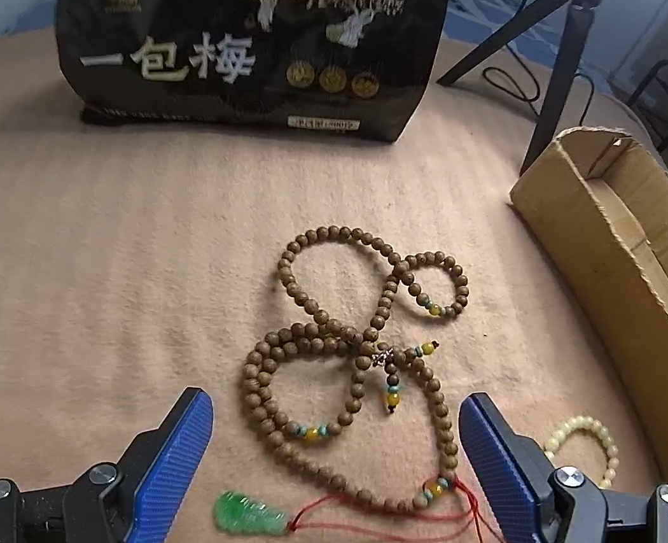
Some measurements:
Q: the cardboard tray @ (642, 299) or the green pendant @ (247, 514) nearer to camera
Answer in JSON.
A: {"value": "green pendant"}
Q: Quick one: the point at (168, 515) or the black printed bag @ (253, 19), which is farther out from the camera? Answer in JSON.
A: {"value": "black printed bag @ (253, 19)"}
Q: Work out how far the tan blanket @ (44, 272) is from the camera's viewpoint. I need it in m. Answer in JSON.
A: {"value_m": 0.164}
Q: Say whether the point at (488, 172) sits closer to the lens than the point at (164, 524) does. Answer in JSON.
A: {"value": false}
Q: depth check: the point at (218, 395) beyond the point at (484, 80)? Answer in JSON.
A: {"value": false}
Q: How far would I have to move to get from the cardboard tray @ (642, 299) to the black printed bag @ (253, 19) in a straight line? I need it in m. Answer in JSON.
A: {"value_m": 0.270}
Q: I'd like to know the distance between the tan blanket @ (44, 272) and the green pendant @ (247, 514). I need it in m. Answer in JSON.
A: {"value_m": 0.156}
